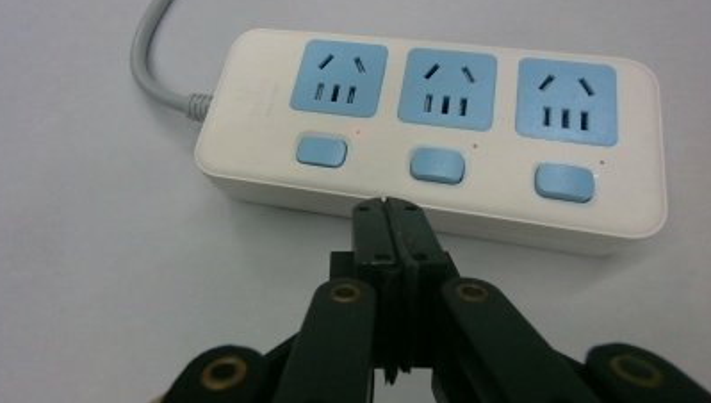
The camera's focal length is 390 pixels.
Operator: Quick one: depth of the spot at pixel (49, 352)? Round it.
Robot: 0.16 m
Operator: What's the distance between the desk at (84, 284) and the spot at pixel (635, 279)? Round it. Don't guess: give 'skip' if it isn't shown.
Robot: 0.23 m
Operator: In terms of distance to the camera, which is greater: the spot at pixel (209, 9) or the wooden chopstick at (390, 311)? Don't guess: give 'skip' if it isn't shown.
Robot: skip
Operator: Which is at less depth: the spot at pixel (439, 198) or the spot at pixel (84, 257)?
Robot: the spot at pixel (439, 198)
